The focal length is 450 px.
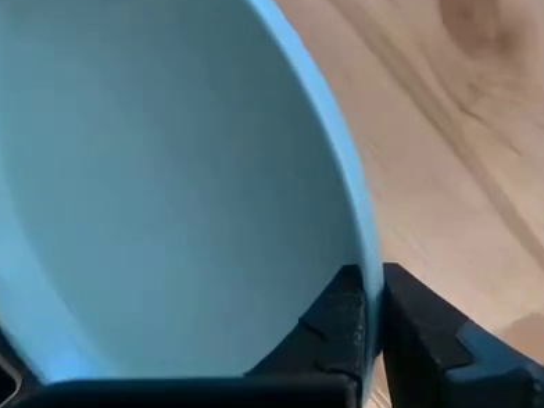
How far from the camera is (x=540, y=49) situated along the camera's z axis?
127 mm

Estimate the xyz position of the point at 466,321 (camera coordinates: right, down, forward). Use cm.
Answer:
(3.3, 2.0, 7.2)

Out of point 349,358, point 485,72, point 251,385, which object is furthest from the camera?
point 485,72

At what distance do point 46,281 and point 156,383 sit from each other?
19.4 cm

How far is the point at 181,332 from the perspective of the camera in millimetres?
175

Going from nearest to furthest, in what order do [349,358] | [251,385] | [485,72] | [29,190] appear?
[251,385] → [349,358] → [485,72] → [29,190]

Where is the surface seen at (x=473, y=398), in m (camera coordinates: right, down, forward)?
(0.023, 0.022, 0.049)

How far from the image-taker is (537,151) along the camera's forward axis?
5.39 inches

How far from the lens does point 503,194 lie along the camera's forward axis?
0.145m

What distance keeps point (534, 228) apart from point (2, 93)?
201 mm

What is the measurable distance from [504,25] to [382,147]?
0.173ft

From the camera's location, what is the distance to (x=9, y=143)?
192 millimetres

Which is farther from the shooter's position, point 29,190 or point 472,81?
point 29,190

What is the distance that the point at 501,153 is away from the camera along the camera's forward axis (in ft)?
0.461

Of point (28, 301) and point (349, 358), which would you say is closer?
point (349, 358)

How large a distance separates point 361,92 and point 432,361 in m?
0.105

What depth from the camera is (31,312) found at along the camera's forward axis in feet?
0.687

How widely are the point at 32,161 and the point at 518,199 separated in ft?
0.605

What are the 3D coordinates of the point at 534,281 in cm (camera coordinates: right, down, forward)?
(9.5, 2.8, 15.1)

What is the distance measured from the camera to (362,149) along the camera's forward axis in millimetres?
154

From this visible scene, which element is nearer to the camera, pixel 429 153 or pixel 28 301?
pixel 429 153

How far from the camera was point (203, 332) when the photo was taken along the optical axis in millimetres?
167

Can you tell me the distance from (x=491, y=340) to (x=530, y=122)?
97 mm
